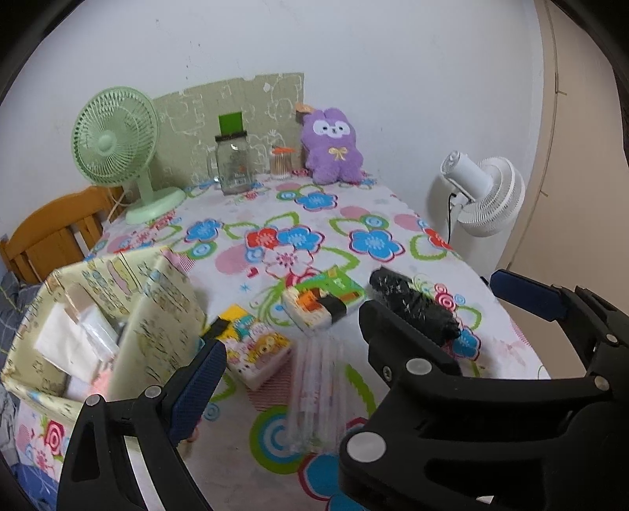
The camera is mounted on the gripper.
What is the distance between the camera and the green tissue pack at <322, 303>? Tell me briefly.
Depth: 22.8 cm.
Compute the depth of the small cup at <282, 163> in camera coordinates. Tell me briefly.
Its depth is about 54.2 cm.
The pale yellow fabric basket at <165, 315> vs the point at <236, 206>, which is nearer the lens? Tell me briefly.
I'd say the pale yellow fabric basket at <165, 315>.
